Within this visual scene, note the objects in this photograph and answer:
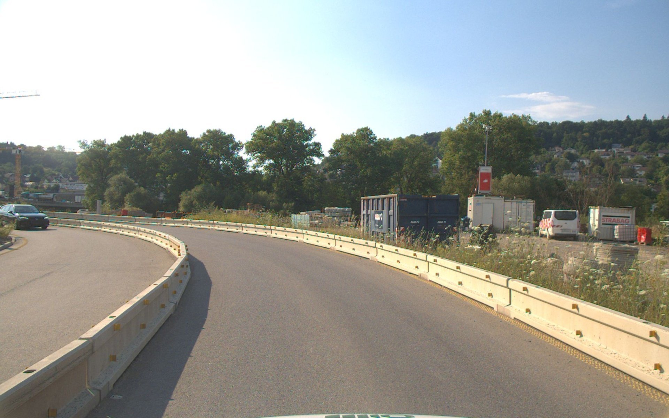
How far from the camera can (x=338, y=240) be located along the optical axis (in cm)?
1975

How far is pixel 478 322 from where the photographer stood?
7569 mm

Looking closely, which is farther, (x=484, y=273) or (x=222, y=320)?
(x=484, y=273)

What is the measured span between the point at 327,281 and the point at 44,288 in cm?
561

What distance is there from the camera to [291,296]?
9.80m

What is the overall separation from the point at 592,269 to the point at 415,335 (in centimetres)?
296

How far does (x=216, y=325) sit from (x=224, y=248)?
13170mm

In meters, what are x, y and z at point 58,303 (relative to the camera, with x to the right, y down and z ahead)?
(-4.59, 1.53, 9.19)

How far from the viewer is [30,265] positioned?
15726mm

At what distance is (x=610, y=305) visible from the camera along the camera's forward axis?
675cm

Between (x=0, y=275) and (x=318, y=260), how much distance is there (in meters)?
8.03

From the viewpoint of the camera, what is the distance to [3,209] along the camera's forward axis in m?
22.8

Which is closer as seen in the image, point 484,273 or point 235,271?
point 484,273

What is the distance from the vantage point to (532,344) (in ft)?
20.7

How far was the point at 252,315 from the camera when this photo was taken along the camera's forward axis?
8.06m

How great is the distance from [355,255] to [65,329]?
10975mm

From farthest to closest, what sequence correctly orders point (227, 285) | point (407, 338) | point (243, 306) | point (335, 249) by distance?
point (335, 249) > point (227, 285) > point (243, 306) > point (407, 338)

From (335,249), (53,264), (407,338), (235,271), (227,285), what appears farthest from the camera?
(335,249)

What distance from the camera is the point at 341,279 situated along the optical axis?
12.1 metres

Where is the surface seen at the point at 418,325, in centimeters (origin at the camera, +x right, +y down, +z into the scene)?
(102, 148, 726)

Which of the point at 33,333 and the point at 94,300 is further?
the point at 94,300

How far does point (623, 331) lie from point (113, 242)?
76.7 feet

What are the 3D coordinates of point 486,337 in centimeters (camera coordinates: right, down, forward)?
(175, 149, 671)
